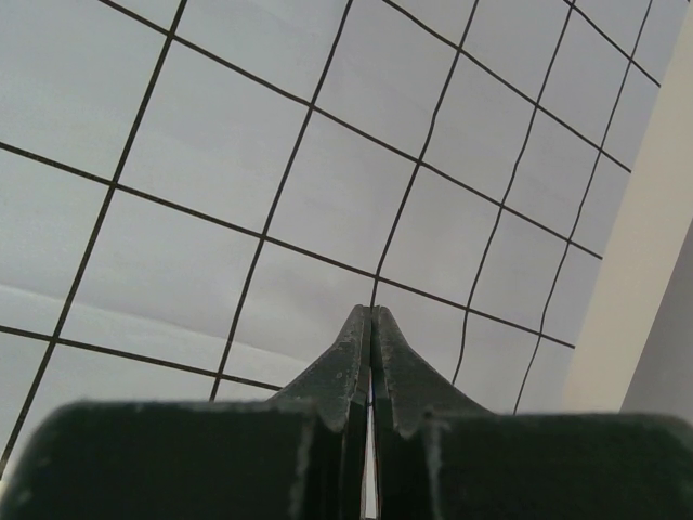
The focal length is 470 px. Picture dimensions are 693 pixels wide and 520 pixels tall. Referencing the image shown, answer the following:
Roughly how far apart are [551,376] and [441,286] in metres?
0.15

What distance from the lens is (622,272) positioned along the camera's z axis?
414 mm

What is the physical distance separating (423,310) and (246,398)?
0.13 metres

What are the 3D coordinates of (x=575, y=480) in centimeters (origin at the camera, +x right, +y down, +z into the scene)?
(1.4, 1.4, 2.8)

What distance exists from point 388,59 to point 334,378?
0.26 meters

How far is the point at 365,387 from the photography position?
3.26 inches

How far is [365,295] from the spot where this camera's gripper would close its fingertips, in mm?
162

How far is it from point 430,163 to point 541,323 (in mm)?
173

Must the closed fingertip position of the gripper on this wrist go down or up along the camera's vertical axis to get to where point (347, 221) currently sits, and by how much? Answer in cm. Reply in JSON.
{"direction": "up", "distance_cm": 4.1}

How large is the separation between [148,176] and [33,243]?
0.06 m

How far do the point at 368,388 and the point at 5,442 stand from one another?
0.24 metres

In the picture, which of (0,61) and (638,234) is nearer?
(0,61)

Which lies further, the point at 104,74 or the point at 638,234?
the point at 638,234

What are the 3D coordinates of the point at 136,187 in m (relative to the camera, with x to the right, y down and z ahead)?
(-0.108, -0.037, 0.249)

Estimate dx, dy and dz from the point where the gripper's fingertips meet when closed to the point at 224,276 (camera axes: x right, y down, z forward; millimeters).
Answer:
(-77, -7, 123)

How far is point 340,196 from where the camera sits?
0.965 feet

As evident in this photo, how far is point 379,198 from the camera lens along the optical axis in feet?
1.00

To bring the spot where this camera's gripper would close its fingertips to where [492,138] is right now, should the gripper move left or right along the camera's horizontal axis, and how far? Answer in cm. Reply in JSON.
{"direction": "right", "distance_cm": 9.8}

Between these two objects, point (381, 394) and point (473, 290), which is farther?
point (473, 290)

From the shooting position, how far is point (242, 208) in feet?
0.89

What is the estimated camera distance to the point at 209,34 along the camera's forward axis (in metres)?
0.25

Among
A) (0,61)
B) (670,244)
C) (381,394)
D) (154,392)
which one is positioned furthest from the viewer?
(670,244)

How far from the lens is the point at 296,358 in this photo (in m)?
0.29

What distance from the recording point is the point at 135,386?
0.26 m

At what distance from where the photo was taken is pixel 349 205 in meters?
0.30

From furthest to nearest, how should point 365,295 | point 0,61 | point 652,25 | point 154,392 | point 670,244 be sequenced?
point 670,244
point 652,25
point 365,295
point 154,392
point 0,61

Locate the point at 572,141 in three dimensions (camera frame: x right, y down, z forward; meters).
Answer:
(0.183, -0.096, 0.366)
